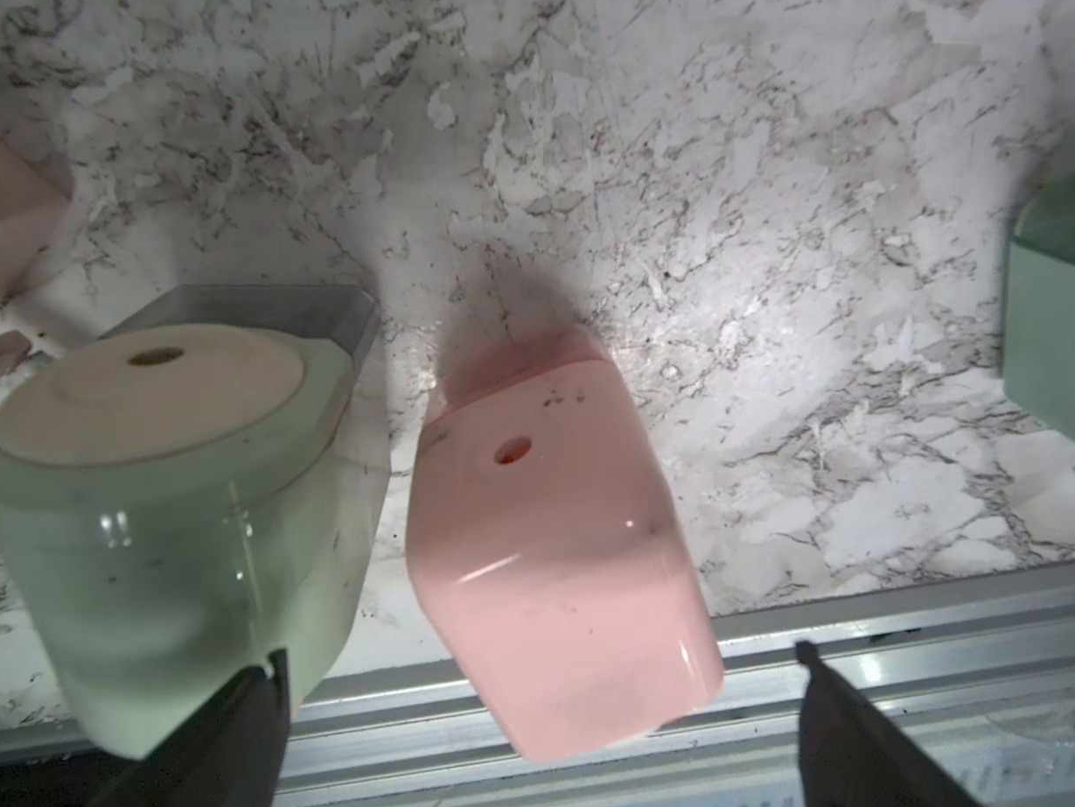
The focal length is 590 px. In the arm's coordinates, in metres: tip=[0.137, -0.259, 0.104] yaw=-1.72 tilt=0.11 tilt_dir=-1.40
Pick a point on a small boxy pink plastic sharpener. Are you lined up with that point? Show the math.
Small boxy pink plastic sharpener: at (550, 519)
Spot straight below the gripper: (517, 615)
Gap right in the image ≈ 0.006 m
Gap up in the image ≈ 0.019 m
Image right, in the arm's axes = (cos(yaw), sin(yaw)) = (cos(-1.72), sin(-1.72)) = (-0.149, -0.989)
Image up, in the arm's axes = (-sin(yaw), cos(yaw)) = (0.989, -0.149)
Move = gap right × image right + gap up × image up = 0.006 × (-0.149, -0.989) + 0.019 × (0.989, -0.149) = (0.018, -0.009) m
New position = tip + move = (0.137, -0.259) + (0.018, -0.009) = (0.155, -0.268) m
Distance to move = √(0.018² + (-0.009)²) = 0.02012 m
Lined up (within 0.02 m)? 0.02012 ≥ 0.02, so no
